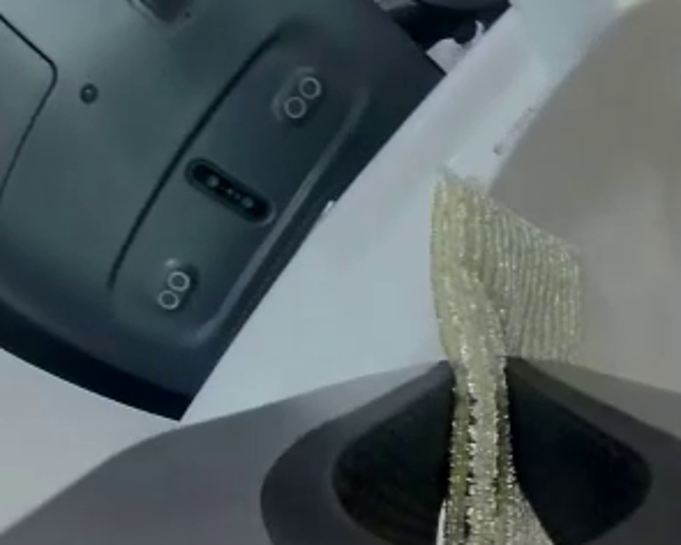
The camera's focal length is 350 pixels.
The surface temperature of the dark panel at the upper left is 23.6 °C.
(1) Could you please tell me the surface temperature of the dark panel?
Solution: 23.6 °C
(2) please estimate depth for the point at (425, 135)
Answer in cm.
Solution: 20.0 centimetres
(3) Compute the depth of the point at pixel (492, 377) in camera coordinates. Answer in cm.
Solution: 9.4 centimetres
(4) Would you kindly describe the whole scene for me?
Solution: A gripper at the bottom has a shiny, pale yellowish, ribbed strip between its dark fingers. At the upper left is a dark panel with paired ring shapes and a rounded slot, resting against a pale surface. A large beige-grey curved shape fills the right side.
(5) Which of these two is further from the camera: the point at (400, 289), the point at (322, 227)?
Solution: the point at (322, 227)
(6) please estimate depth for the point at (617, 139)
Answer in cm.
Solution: 12.0 centimetres
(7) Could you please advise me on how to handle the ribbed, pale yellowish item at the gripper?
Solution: Grip it gently, without tearing it
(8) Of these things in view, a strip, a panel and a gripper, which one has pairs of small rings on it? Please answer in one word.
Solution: Panel
